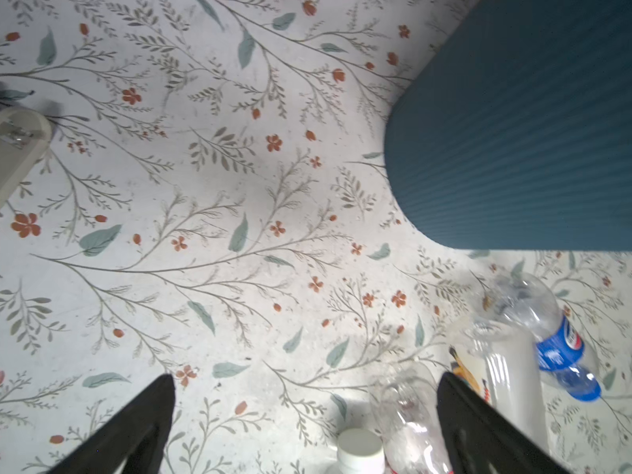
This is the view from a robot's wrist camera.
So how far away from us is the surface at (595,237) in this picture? about 172 mm
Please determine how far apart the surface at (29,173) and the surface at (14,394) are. about 155 mm
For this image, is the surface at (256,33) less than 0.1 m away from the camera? no
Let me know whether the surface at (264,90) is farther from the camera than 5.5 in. yes
